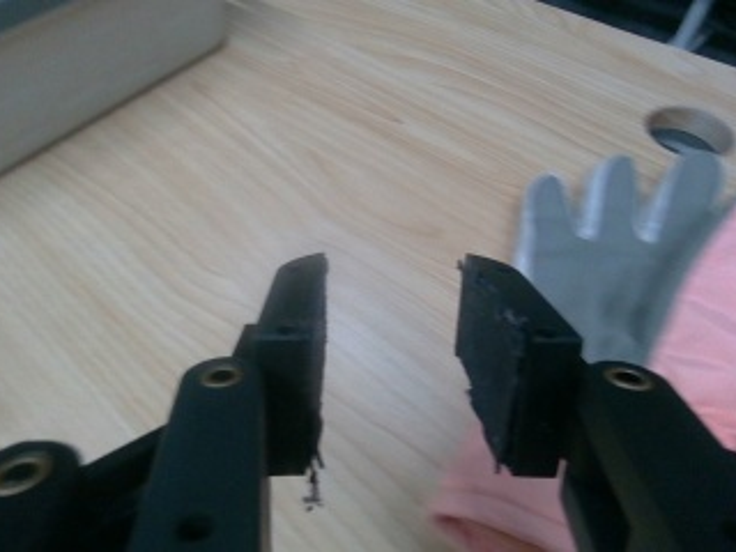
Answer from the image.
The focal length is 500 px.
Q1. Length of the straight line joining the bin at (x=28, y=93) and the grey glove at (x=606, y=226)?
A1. about 31.9 centimetres

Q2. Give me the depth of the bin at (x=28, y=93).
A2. about 27.8 centimetres

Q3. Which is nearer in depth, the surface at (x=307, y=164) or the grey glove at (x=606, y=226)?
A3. the grey glove at (x=606, y=226)

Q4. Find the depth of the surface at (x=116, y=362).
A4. about 22.3 centimetres

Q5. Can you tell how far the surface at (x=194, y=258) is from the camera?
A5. about 25.7 centimetres

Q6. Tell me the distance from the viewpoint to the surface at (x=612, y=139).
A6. about 30.9 centimetres

